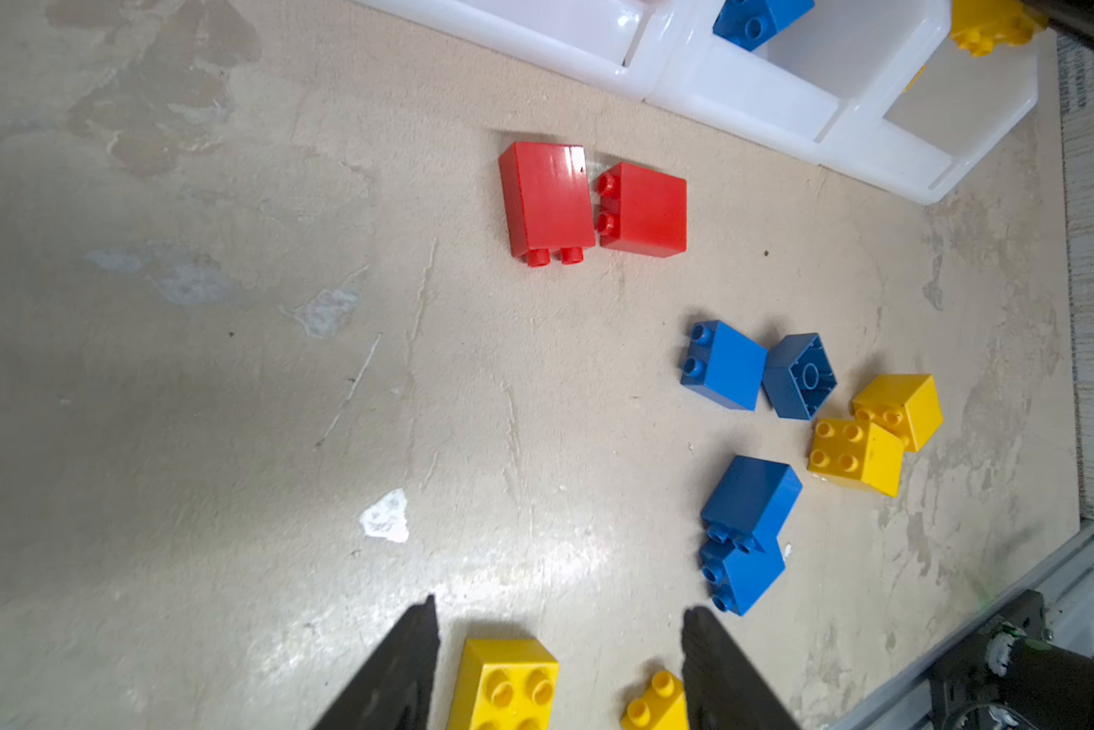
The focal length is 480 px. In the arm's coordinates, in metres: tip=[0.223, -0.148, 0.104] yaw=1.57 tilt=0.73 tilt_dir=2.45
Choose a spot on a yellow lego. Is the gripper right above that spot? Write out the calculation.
Yellow lego: at (508, 673)
Spot straight below the gripper: (432, 530)
Error right in the picture ~ 0.023 m
Error up in the picture ~ -0.046 m
Picture right, in the arm's axes = (cos(yaw), sin(yaw)) = (cos(1.57), sin(1.57)) = (0.001, 1.000)
Picture up, in the arm's axes = (-sin(yaw), cos(yaw)) = (-1.000, 0.001)
Move = error right * picture right + error up * picture up = 0.023 * (0.001, 1.000) + (-0.046) * (-1.000, 0.001) = (0.046, 0.023) m
New position = tip + move = (0.223, -0.148) + (0.046, 0.023) = (0.269, -0.125) m
Distance to move = sqrt(0.046**2 + 0.023**2) = 0.051 m
Lined up (within 0.02 m)? 0.051 >= 0.02, so no
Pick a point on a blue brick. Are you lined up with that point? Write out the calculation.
Blue brick: at (724, 366)
Spot straight below the gripper: (432, 530)
Error right in the picture ~ 0.136 m
Error up in the picture ~ 0.059 m
Picture right, in the arm's axes = (cos(yaw), sin(yaw)) = (cos(1.57), sin(1.57)) = (0.001, 1.000)
Picture up, in the arm's axes = (-sin(yaw), cos(yaw)) = (-1.000, 0.001)
Move = error right * picture right + error up * picture up = 0.136 * (0.001, 1.000) + 0.059 * (-1.000, 0.001) = (-0.059, 0.136) m
New position = tip + move = (0.223, -0.148) + (-0.059, 0.136) = (0.164, -0.012) m
Distance to move = sqrt((-0.059)**2 + 0.136**2) = 0.148 m
Lined up (within 0.02 m)? 0.148 >= 0.02, so no
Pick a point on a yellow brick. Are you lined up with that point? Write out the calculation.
Yellow brick: at (857, 452)
Spot straight below the gripper: (432, 530)
Error right in the picture ~ 0.230 m
Error up in the picture ~ 0.016 m
Picture right, in the arm's axes = (cos(yaw), sin(yaw)) = (cos(1.57), sin(1.57)) = (0.001, 1.000)
Picture up, in the arm's axes = (-sin(yaw), cos(yaw)) = (-1.000, 0.001)
Move = error right * picture right + error up * picture up = 0.230 * (0.001, 1.000) + 0.016 * (-1.000, 0.001) = (-0.016, 0.230) m
New position = tip + move = (0.223, -0.148) + (-0.016, 0.230) = (0.207, 0.082) m
Distance to move = sqrt((-0.016)**2 + 0.230**2) = 0.231 m
Lined up (within 0.02 m)? 0.231 >= 0.02, so no
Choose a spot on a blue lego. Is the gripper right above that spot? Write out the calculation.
Blue lego: at (800, 381)
Spot straight below the gripper: (432, 530)
Error right in the picture ~ 0.189 m
Error up in the picture ~ 0.053 m
Picture right, in the arm's axes = (cos(yaw), sin(yaw)) = (cos(1.57), sin(1.57)) = (0.001, 1.000)
Picture up, in the arm's axes = (-sin(yaw), cos(yaw)) = (-1.000, 0.001)
Move = error right * picture right + error up * picture up = 0.189 * (0.001, 1.000) + 0.053 * (-1.000, 0.001) = (-0.053, 0.189) m
New position = tip + move = (0.223, -0.148) + (-0.053, 0.189) = (0.170, 0.041) m
Distance to move = sqrt((-0.053)**2 + 0.189**2) = 0.196 m
Lined up (within 0.02 m)? 0.196 >= 0.02, so no
